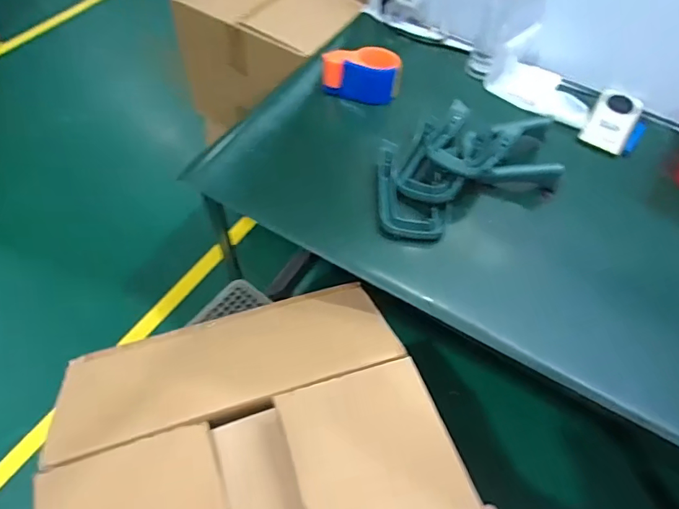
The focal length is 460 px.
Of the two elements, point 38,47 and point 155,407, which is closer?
point 155,407

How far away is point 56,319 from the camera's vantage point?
1.791 meters

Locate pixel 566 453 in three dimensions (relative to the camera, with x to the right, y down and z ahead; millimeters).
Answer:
(640, 561, 1293)

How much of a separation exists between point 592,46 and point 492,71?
31.22 inches

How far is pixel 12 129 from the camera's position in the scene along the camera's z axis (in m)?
1.819

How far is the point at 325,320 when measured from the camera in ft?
2.509

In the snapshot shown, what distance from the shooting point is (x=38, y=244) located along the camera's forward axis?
1.803 metres

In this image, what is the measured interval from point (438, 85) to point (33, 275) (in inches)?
65.94

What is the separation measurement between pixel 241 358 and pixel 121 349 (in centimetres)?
17.5

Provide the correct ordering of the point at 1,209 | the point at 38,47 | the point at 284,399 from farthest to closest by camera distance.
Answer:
the point at 38,47 → the point at 1,209 → the point at 284,399

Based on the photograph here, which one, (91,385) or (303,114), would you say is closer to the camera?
(91,385)

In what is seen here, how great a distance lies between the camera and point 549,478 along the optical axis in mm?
1298

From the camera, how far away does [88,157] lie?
192.1cm

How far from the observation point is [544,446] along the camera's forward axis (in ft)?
4.284

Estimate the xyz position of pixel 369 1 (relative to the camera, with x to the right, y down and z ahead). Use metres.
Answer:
(0.068, -0.573, 1.039)

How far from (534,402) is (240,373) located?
37.40 inches

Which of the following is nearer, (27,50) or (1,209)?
(1,209)

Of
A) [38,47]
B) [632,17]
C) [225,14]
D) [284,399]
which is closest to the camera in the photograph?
[284,399]

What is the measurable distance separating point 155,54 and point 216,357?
1.767 metres

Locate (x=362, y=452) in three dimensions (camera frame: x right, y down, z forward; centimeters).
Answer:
(2.8, 24.2, 55.8)

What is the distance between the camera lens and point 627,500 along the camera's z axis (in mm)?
1240

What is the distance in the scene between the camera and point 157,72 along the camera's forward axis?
2.011 metres

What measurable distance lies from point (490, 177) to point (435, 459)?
45.8 centimetres
